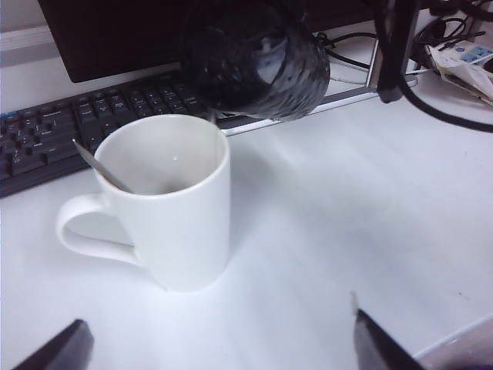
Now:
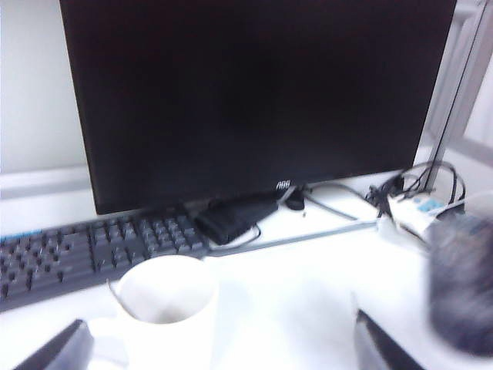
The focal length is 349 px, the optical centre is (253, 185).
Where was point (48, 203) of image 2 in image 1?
[16, 77]
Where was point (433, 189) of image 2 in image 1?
[479, 34]
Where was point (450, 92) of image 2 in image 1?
out of view
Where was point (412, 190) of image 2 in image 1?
[454, 37]
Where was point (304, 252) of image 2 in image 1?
[329, 115]
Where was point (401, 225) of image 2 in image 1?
[447, 76]
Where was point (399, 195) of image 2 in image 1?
[439, 44]
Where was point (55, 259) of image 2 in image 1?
[37, 141]
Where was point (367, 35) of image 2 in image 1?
out of view
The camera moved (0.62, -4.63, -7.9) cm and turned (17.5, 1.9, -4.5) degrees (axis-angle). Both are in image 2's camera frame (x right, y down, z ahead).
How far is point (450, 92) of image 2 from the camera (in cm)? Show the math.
Match in image 1: out of view, so can't triangulate
Estimated depth: about 76.7 cm
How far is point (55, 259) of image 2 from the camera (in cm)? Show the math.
Match in image 1: (37, 141)
Lens distortion: small
Corrected for the turn = (37, 141) rotated by (-17.5, -1.9, 4.5) degrees = (20, 231)
Shift in x = 20 - 55 = -35 px
Pixels from centre = 20 - 253 = -233 px
Depth = (focal length * move right - pixels from centre * move ahead) / shift = (349 * 0.62 - (-233) * (-7.9)) / (-35) = (216.38 - 1840.7) / (-35) = -1624.32 / (-35) = 46.4 cm
